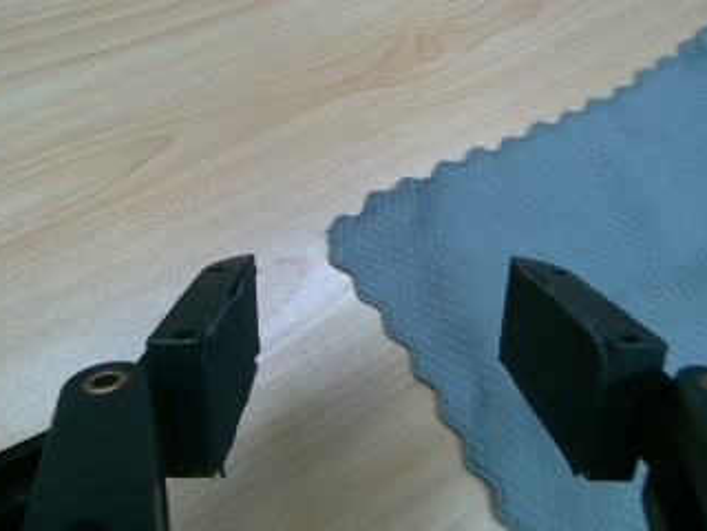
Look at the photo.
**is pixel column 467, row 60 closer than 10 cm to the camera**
No.

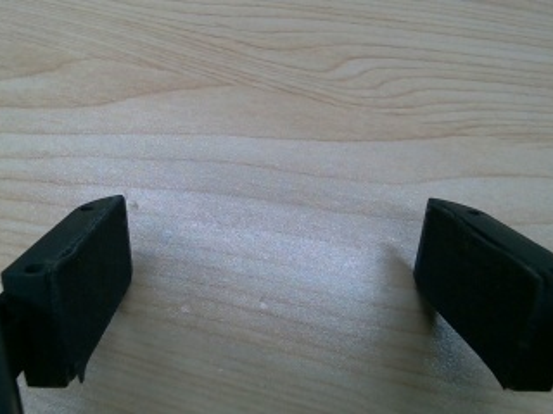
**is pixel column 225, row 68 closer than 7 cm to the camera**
No.

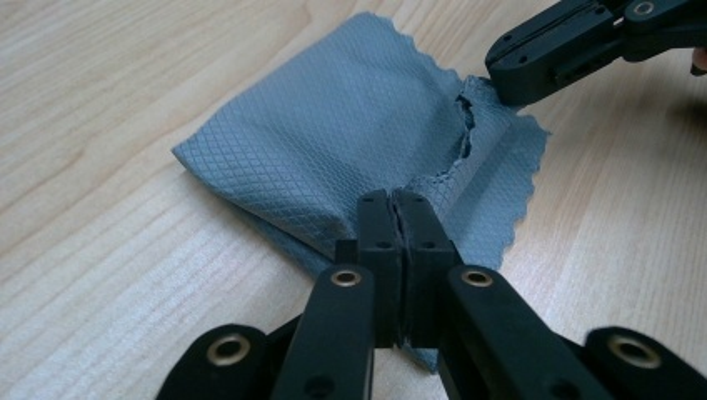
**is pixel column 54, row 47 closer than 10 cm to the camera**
No.

